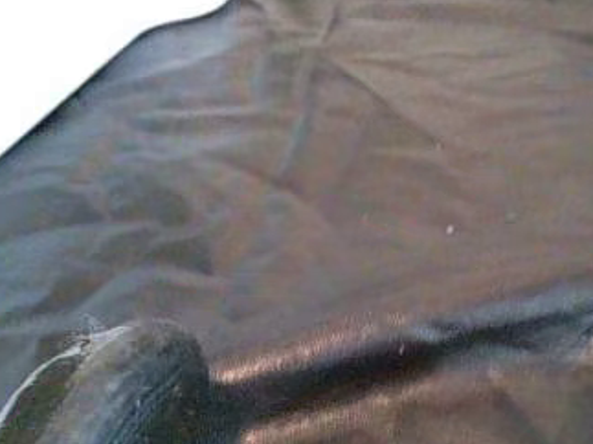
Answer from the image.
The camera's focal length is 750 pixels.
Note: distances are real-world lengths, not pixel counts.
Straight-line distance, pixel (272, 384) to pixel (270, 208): two inches.
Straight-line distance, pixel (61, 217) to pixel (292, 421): three inches.
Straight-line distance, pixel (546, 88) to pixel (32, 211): five inches.
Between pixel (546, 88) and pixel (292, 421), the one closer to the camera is pixel (292, 421).
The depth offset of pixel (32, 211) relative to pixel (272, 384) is two inches.
